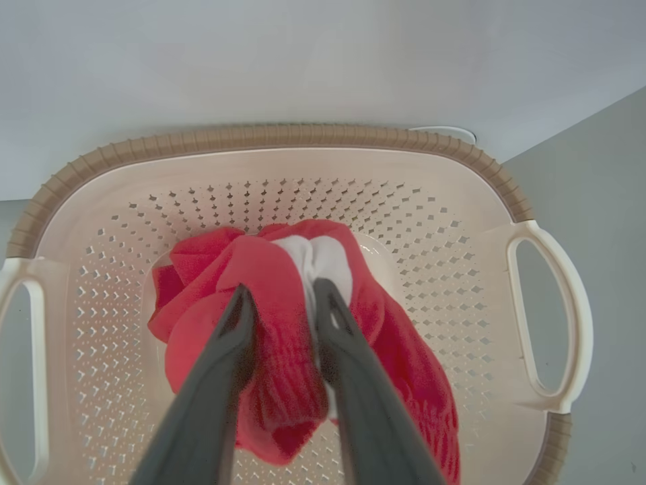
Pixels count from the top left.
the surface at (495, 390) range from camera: 19.8 cm
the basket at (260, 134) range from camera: 17.2 cm
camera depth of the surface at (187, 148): 16.2 cm
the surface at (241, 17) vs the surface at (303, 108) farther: the surface at (303, 108)
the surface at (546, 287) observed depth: 38.2 cm
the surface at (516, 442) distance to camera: 18.2 cm
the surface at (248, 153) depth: 17.1 cm
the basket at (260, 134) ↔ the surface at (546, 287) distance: 36.4 cm
